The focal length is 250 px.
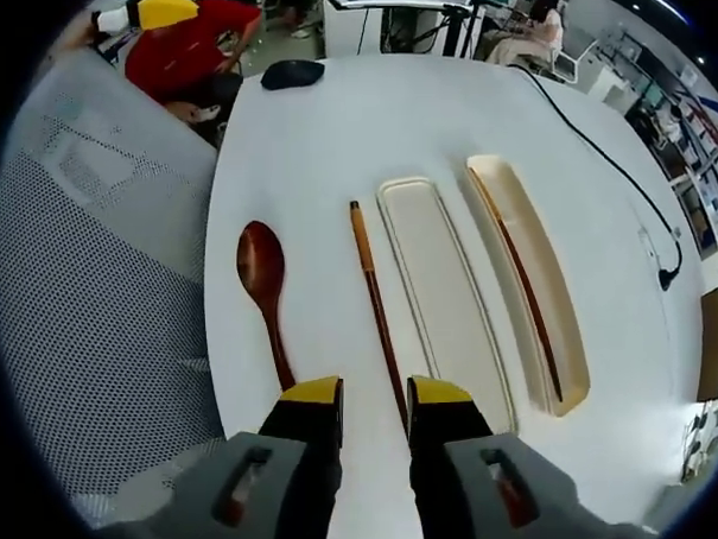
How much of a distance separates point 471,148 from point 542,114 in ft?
0.77

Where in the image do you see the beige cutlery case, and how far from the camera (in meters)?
[565,347], 0.148 meters

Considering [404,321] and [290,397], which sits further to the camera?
[404,321]

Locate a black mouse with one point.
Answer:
(291, 71)

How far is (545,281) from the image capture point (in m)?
0.17

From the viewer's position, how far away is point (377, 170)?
224 millimetres

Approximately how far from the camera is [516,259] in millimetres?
182

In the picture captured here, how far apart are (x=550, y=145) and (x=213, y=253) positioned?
0.44 m

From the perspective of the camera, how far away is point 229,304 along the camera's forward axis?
0.598 ft

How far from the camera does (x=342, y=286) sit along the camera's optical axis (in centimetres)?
18.5

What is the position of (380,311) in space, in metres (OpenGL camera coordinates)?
(0.015, -0.030, -0.176)

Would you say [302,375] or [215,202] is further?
[215,202]

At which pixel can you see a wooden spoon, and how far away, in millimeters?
[261, 272], 178 millimeters

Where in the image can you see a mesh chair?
(84, 285)

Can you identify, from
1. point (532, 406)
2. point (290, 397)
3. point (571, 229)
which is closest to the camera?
point (290, 397)

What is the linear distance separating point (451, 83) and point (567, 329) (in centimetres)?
37.3

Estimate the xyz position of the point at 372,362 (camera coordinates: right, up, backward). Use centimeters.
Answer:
(0.9, -6.4, -16.5)

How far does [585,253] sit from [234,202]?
0.37 meters

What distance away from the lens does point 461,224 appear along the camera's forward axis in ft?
0.66

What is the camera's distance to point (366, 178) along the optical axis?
221 millimetres

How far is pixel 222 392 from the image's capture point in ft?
0.52
